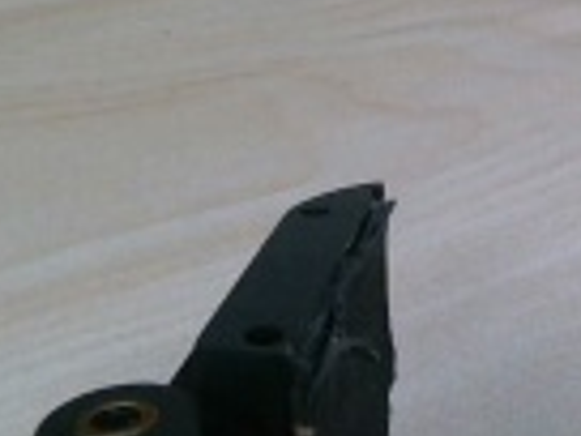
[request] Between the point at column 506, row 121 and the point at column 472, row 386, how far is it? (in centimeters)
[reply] About 5.5 cm, straight-line.
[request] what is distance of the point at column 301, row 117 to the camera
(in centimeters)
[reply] It's about 18.3 cm away.
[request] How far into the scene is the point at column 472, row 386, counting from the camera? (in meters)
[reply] It's about 0.147 m away.
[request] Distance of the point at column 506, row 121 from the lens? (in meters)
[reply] Maybe 0.176 m.
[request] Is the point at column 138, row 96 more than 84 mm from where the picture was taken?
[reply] Yes
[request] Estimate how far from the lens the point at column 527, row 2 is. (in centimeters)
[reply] 19.3 cm or so.
